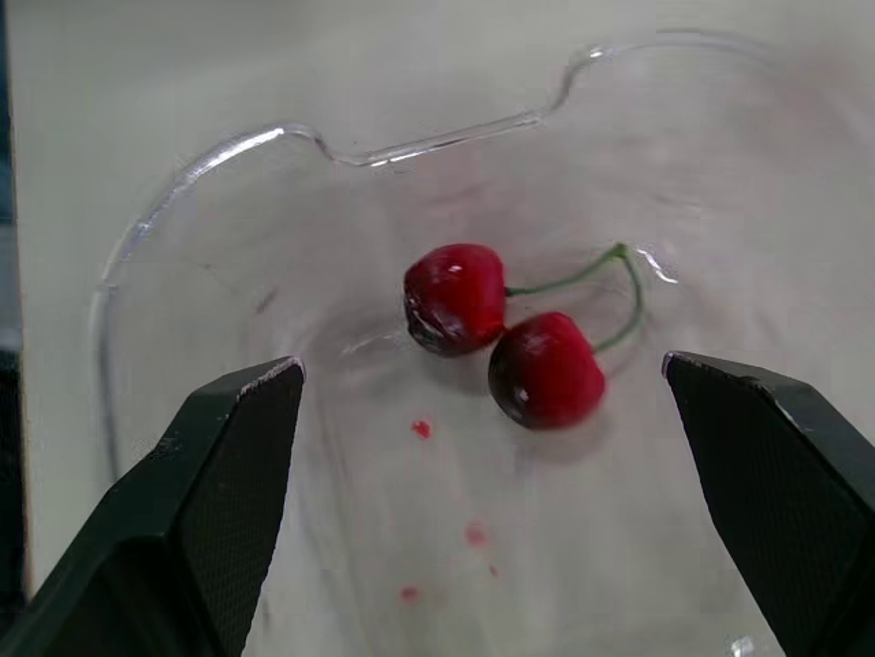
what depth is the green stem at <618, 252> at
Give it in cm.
The camera is 16.4 cm from the green stem at <618, 252>.

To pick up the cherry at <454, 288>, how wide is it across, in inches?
Probably around 1.1 in.

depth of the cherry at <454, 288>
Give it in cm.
Approximately 14.4 cm.

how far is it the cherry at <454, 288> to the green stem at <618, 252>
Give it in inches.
Close to 2.2 in.

